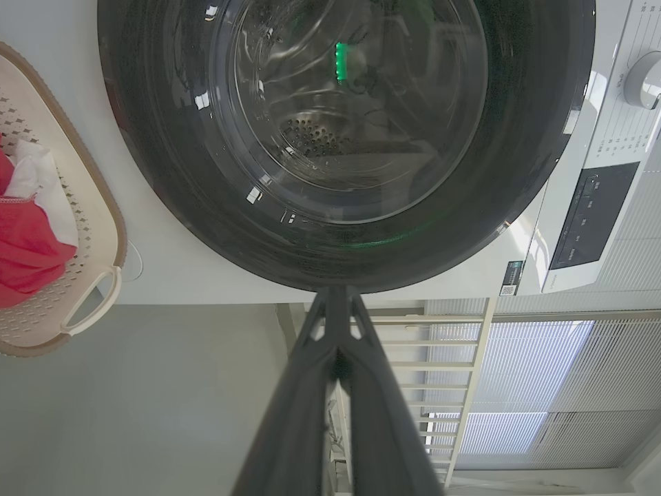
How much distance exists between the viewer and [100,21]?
335 millimetres

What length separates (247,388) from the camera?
130.8 cm

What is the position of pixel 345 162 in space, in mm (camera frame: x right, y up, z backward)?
(23, 112, -450)

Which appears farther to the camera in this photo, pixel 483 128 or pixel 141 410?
pixel 141 410

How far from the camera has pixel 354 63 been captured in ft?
1.313

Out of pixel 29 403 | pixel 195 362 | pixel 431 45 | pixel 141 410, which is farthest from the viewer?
pixel 195 362

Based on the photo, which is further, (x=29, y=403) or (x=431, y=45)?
(x=29, y=403)

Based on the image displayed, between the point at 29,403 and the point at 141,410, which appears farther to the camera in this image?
the point at 141,410

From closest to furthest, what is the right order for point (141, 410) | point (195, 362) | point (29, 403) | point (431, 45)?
point (431, 45) → point (29, 403) → point (141, 410) → point (195, 362)

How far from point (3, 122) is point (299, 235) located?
1.274 feet

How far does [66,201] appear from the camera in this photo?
45.4 centimetres

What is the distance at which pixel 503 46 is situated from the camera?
334mm

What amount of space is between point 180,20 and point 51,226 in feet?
0.921

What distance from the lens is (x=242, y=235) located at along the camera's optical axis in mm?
449

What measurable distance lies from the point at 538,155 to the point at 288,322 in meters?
1.559

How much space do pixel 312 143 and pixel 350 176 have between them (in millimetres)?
65

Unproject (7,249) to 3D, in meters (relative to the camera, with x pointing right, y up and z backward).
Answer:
(-0.333, -0.001, -0.341)

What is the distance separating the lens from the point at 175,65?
14.06 inches

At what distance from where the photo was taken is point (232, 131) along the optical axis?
0.439 m

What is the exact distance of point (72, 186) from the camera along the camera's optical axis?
464mm

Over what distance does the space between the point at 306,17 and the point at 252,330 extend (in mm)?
1229

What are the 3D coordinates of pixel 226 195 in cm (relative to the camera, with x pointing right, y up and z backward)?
(-13.0, 6.6, -43.0)

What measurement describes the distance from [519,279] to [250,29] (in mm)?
505
